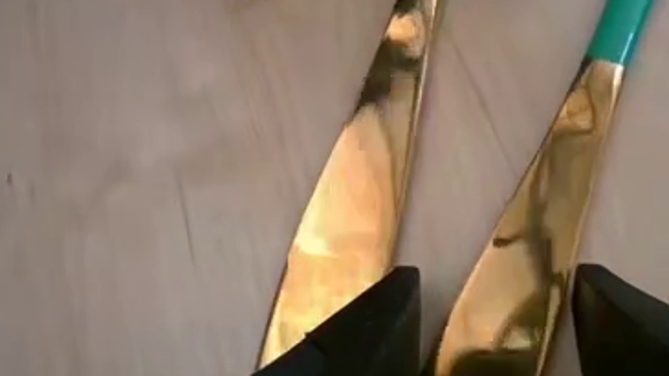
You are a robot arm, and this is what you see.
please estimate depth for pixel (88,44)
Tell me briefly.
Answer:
The distance between the lens and pixel (88,44) is 153 mm.
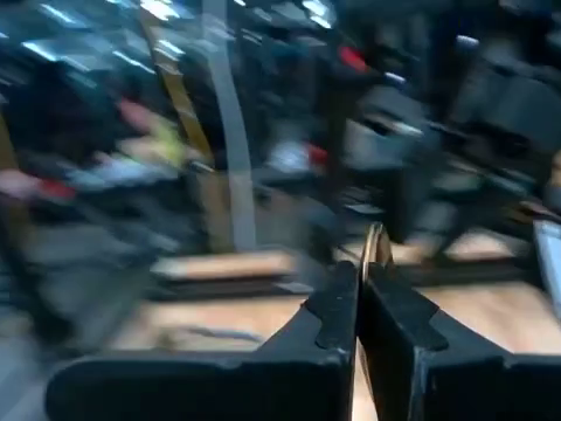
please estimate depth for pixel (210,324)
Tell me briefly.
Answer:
The distance between the lens and pixel (210,324) is 664 mm.
